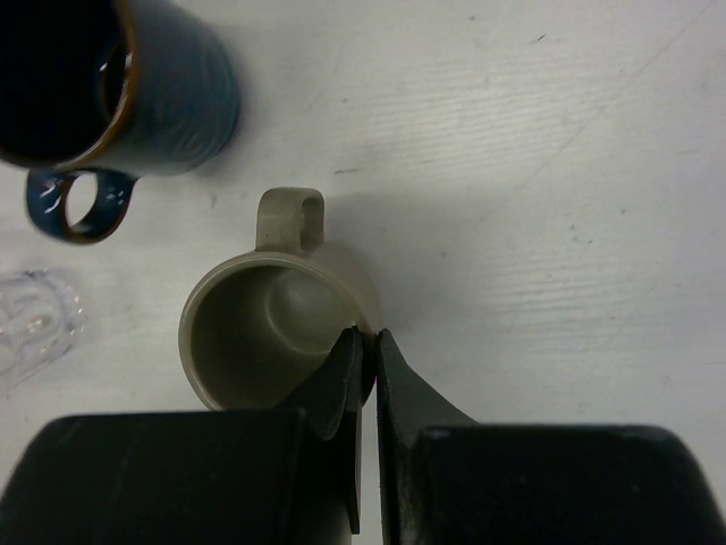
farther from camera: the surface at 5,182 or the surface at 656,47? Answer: the surface at 5,182
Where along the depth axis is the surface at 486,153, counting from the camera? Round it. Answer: approx. 7 inches
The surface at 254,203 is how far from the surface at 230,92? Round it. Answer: approx. 2 inches
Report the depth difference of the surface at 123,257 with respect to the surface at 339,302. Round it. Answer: approx. 2 inches
